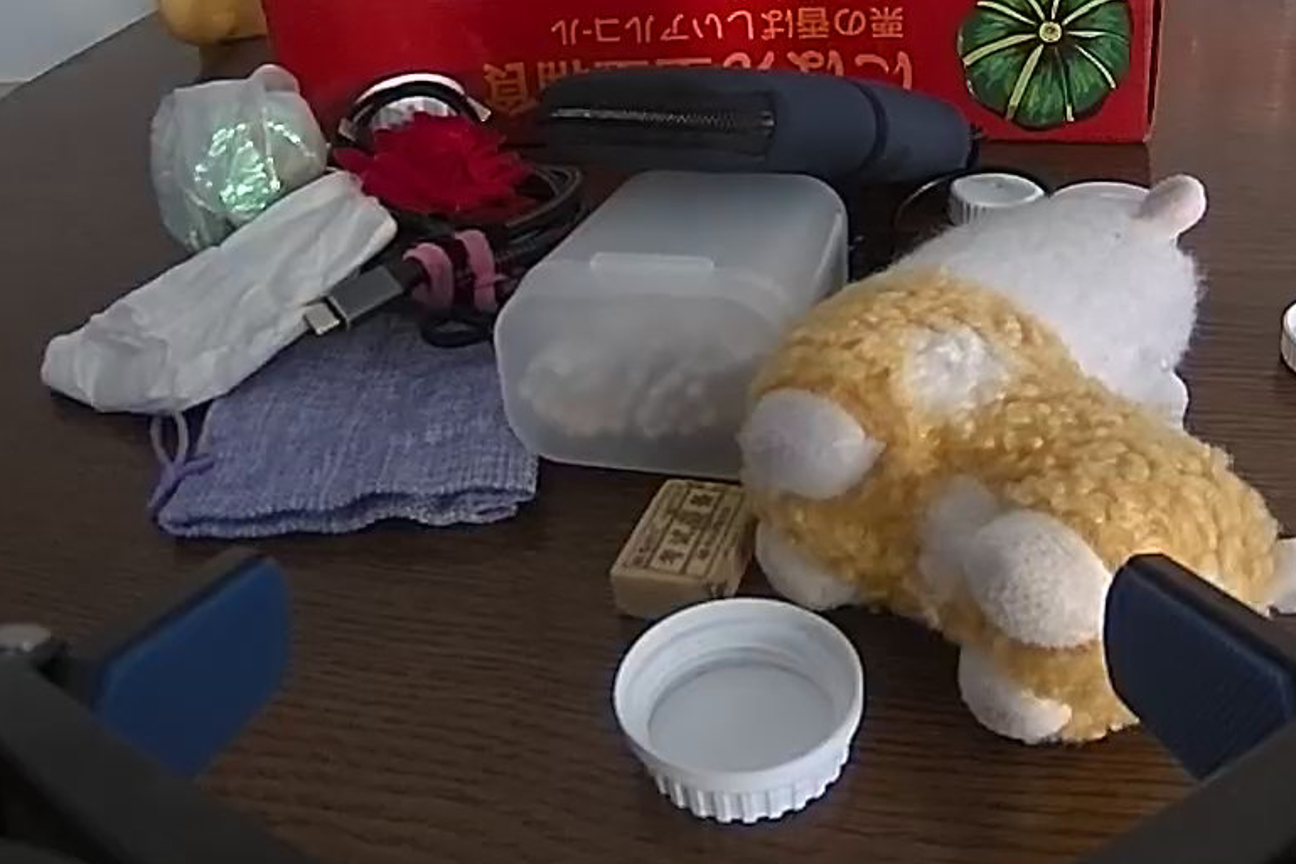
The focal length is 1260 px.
Prompt: How about the white lid @ (740, 698), does it exceed 3.6 in across? (Y/N)
Response: N

Prompt: Which of the purple cloth and the plush toy is the camera farther from?
Response: the purple cloth

